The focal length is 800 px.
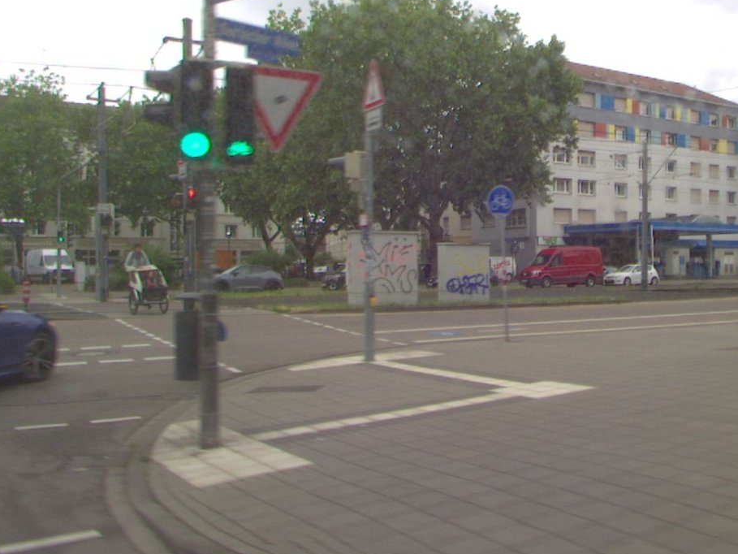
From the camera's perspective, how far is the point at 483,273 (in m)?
24.5

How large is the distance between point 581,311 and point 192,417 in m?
16.7

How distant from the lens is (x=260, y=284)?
131ft

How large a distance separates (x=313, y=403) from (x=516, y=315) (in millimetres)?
13545

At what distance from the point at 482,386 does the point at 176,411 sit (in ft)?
11.6

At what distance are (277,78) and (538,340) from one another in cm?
959

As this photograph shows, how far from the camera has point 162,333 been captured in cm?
1724

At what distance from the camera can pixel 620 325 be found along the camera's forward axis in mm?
19269

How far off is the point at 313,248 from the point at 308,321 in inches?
2360

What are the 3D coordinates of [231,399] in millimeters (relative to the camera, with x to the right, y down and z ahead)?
(-1585, 1387, 9742)

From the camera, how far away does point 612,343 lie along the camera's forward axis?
47.4ft

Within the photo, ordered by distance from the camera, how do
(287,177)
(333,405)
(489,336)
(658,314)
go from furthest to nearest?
(287,177), (658,314), (489,336), (333,405)

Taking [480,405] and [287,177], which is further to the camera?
[287,177]

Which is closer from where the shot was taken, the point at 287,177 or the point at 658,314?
the point at 658,314

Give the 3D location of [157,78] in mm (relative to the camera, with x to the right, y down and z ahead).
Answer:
(-1725, -1594, 6915)

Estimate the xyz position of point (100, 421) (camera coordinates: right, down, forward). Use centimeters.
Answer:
(-274, 144, 873)

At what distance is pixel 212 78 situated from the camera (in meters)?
6.88

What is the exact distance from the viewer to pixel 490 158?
52372 millimetres

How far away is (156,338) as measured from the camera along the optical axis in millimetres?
16432

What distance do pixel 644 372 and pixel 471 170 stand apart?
145 feet

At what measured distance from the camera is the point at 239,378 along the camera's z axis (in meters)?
11.5

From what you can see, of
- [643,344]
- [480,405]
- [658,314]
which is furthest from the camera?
[658,314]
